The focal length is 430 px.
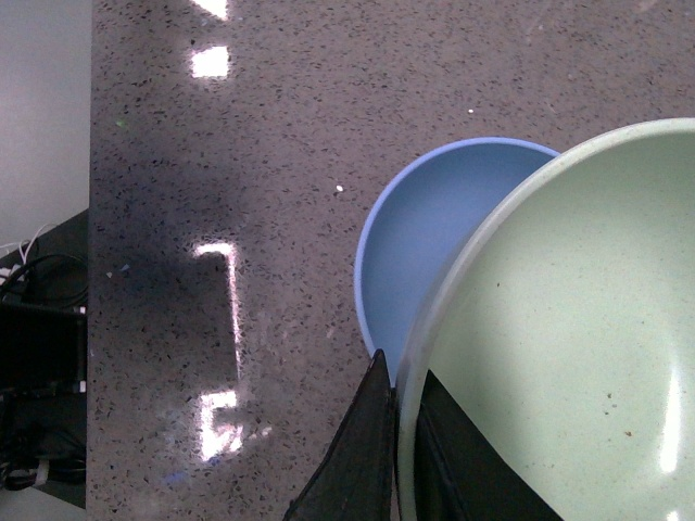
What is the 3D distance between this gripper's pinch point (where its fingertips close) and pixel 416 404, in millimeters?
22

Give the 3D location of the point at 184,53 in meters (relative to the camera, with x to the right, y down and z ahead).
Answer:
(-0.093, -0.121, 0.244)

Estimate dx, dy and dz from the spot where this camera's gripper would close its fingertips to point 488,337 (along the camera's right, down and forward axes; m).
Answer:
(0.030, -0.003, 0.018)

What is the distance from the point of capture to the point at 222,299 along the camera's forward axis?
0.716 ft

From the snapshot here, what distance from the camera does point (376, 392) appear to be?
0.082 meters

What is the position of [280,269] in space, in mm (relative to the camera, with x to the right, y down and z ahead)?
(-35, 2, 225)

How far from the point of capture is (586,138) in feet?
0.872

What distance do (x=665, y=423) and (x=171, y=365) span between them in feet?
0.656

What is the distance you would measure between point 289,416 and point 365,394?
14.2cm

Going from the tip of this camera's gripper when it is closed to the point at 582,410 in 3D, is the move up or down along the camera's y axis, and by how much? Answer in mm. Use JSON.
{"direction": "down", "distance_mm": 21}

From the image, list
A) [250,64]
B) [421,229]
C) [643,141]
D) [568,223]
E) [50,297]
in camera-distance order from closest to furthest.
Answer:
[643,141]
[568,223]
[421,229]
[250,64]
[50,297]

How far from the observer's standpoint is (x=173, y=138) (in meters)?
0.233

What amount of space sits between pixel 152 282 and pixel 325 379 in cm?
9.9

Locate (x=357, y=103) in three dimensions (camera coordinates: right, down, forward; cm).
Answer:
(0.6, -9.4, 25.0)

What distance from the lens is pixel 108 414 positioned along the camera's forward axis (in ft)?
0.660

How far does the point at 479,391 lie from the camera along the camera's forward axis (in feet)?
0.389

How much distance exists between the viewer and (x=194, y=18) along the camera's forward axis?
250 mm

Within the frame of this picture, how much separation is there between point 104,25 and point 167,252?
13.9 centimetres

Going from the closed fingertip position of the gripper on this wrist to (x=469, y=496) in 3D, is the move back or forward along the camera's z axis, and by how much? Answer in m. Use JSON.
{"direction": "back", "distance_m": 0.039}

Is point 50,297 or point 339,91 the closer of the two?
point 339,91

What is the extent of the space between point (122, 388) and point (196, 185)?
0.352 feet

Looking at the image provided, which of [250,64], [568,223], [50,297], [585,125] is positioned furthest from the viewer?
[50,297]

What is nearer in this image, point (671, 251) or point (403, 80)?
point (671, 251)

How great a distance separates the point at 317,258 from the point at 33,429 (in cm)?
83.2

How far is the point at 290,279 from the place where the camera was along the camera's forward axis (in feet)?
0.737

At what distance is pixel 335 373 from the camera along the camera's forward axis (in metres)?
0.218

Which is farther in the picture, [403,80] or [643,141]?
[403,80]
